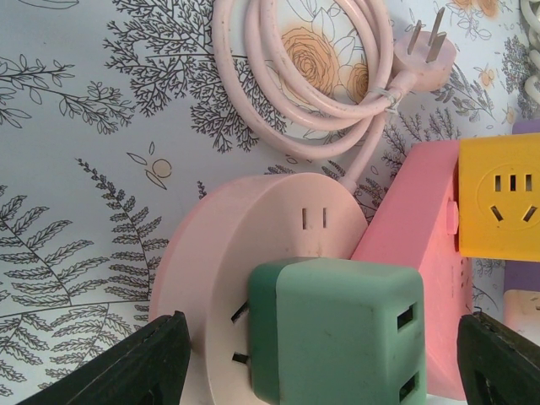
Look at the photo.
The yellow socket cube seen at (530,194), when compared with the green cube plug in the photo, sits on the right.
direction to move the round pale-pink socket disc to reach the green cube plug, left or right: right
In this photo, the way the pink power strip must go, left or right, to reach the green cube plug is left.
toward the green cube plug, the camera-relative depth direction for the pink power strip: closer
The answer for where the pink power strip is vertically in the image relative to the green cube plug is up.
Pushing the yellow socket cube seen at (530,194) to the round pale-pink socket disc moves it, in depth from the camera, closer
